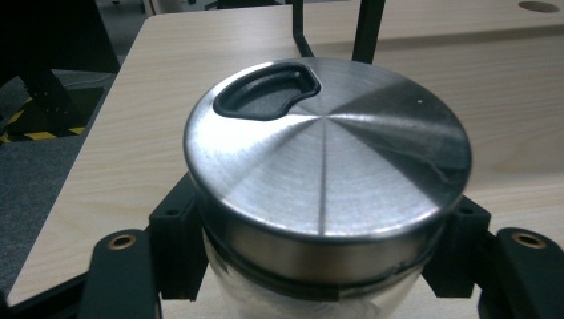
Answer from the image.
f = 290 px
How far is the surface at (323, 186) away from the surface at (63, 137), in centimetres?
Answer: It's about 141 cm.
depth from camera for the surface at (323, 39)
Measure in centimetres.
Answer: The camera is 34 cm from the surface at (323, 39).
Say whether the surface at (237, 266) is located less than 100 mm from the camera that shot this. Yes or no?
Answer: yes
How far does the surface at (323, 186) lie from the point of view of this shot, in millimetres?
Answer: Estimated at 60 mm.
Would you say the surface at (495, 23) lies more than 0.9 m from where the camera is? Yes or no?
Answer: no
